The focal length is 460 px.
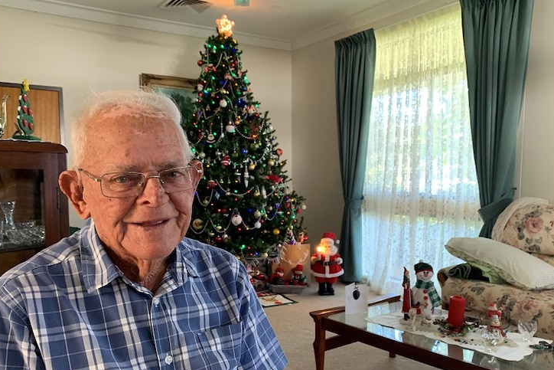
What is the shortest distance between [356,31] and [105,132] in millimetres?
4121

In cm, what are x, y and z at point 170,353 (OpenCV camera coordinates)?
(-22, 34, 93)

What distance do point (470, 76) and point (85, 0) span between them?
133 inches

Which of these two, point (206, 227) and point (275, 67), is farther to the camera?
point (275, 67)

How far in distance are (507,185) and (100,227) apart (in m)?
3.04

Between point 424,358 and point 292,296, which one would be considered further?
point 292,296

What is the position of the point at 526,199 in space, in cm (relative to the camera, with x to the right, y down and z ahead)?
(171, 10, 307)

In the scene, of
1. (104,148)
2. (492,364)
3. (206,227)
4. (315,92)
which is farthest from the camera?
(315,92)

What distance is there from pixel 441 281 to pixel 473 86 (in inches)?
58.2

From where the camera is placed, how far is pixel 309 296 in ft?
13.8

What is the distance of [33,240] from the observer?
1869mm

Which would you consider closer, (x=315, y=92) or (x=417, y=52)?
(x=417, y=52)

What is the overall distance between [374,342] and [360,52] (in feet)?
10.2

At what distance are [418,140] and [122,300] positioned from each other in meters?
3.42

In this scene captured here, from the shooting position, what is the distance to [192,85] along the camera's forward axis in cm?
489

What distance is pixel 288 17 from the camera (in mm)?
4618

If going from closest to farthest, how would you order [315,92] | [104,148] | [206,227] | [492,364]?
[104,148] → [492,364] → [206,227] → [315,92]

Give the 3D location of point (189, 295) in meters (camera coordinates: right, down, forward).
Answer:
(-0.19, 0.25, 1.02)

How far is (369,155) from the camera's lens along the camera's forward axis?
448cm

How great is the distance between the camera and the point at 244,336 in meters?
1.08

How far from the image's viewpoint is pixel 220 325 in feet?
3.43

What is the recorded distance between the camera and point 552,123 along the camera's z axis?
3069mm

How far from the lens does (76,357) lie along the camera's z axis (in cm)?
84
